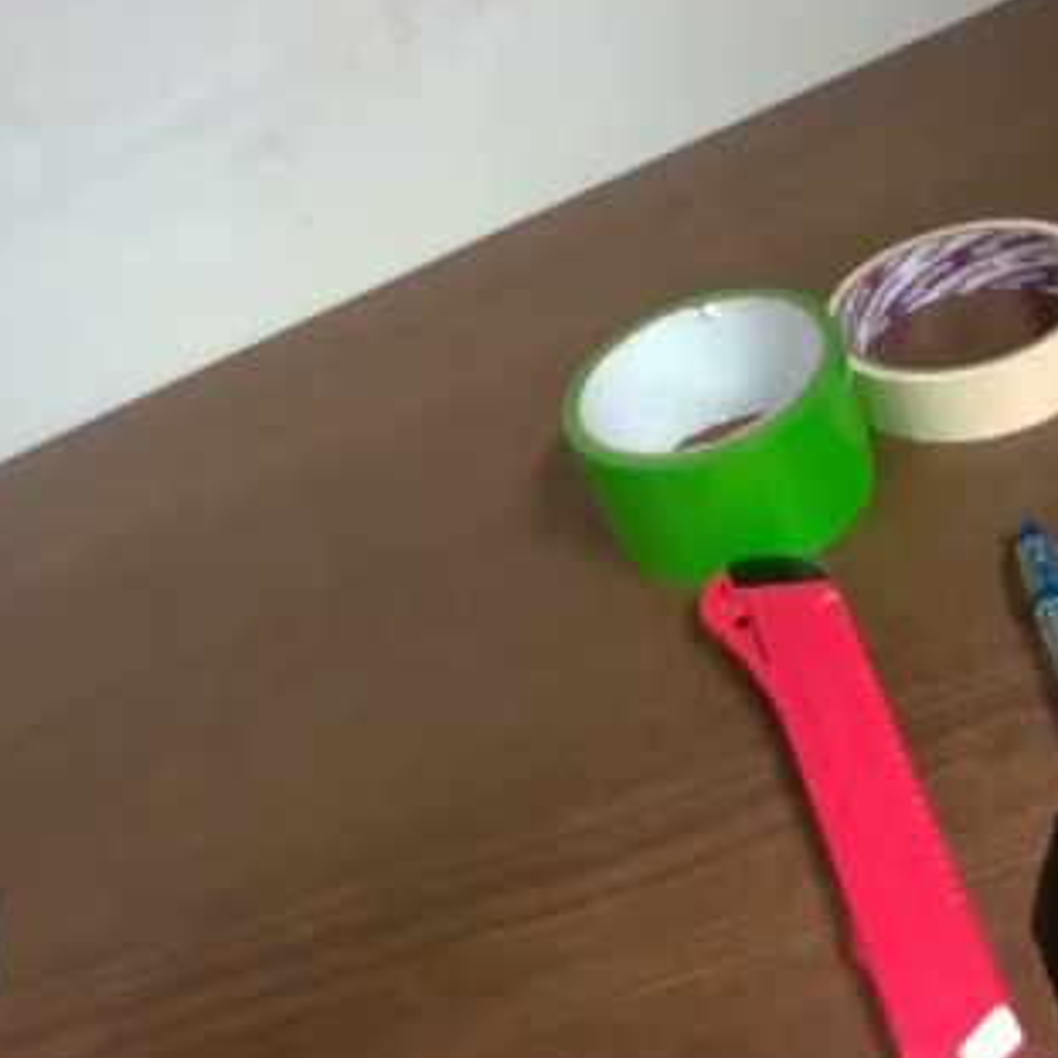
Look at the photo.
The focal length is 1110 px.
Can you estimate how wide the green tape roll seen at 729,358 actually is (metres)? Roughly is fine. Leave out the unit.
0.08
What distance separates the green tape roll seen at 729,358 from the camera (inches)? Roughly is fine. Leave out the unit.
15
